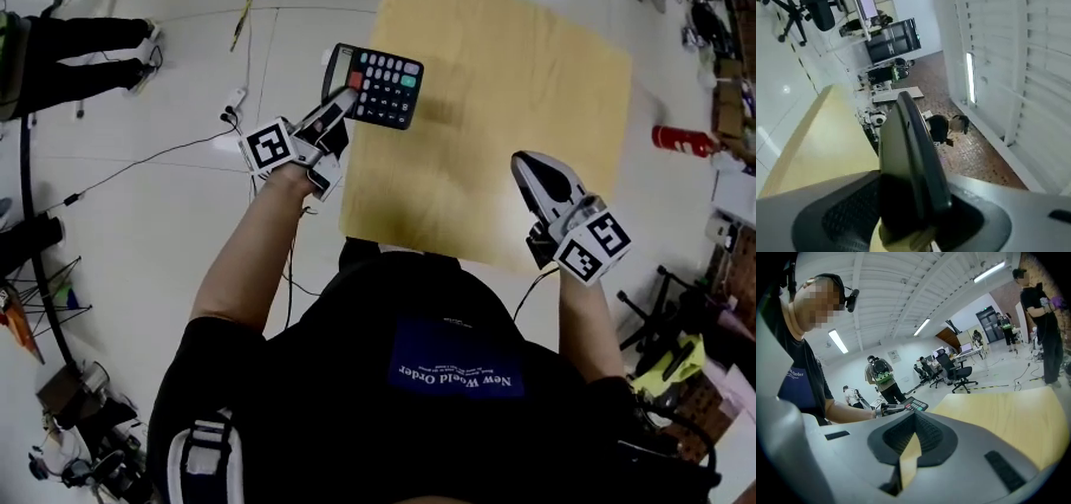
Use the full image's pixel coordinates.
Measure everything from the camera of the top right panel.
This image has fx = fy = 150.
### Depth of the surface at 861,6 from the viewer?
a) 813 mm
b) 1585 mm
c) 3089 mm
b) 1585 mm

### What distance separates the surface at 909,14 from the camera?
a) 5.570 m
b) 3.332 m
a) 5.570 m

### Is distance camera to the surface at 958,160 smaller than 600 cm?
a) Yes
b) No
a) Yes

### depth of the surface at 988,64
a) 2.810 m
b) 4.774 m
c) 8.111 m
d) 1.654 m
a) 2.810 m

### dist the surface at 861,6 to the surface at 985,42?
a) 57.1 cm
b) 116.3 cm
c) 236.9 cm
c) 236.9 cm

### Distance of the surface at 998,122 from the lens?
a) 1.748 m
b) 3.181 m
b) 3.181 m

